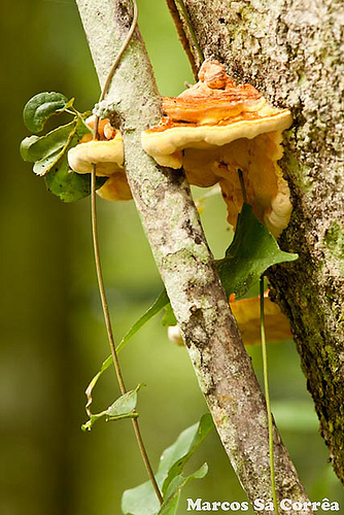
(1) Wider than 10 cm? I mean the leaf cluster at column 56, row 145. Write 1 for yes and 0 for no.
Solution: 0
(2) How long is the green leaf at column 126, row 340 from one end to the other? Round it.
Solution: 11 cm
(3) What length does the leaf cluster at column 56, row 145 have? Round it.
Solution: 9 cm
